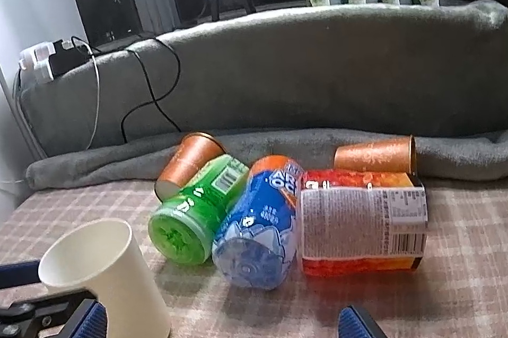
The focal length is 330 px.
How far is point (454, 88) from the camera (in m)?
0.31
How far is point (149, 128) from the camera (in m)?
0.50
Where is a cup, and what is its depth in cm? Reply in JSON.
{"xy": [98, 249], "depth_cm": 24.5}
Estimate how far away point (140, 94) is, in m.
0.47
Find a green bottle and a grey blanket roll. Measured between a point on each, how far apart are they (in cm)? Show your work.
Green bottle: at (184, 225), depth ≈ 28.8 cm
Grey blanket roll: at (493, 156), depth ≈ 27.3 cm
Offset across the image ≈ 35.4 cm
Depth offset = 28.8 - 27.3 = 1.5 cm
Straight-line distance = √(offset across the image² + depth offset²) = √(35.4² + 1.5²) = 35.4 cm
